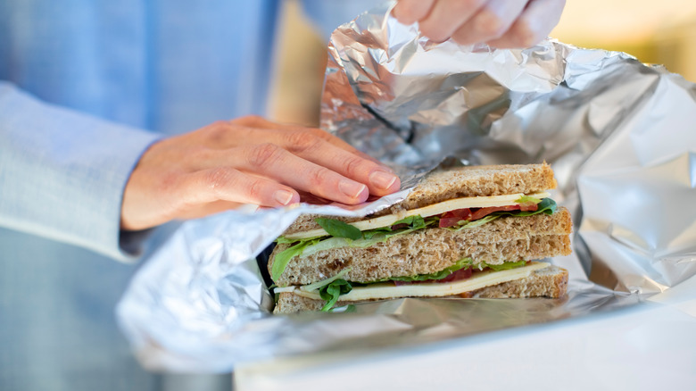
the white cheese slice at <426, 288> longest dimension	11 cm
